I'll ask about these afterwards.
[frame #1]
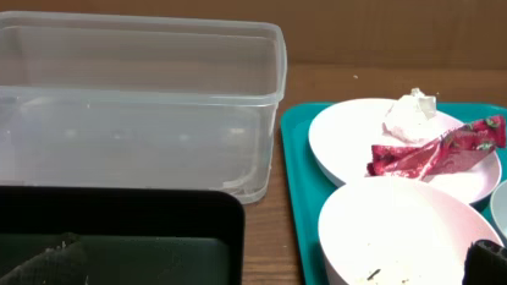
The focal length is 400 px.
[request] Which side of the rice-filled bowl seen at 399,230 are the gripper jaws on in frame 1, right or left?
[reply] left
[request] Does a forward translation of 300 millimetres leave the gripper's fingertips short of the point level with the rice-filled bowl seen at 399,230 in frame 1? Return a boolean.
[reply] false
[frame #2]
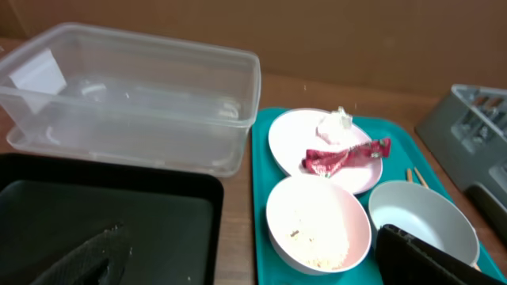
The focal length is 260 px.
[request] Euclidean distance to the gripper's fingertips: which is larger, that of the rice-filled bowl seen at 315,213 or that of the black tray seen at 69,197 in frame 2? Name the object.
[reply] the black tray
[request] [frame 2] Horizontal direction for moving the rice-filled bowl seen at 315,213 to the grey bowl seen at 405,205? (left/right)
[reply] right
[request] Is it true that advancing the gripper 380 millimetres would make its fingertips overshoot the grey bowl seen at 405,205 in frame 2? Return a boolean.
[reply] true
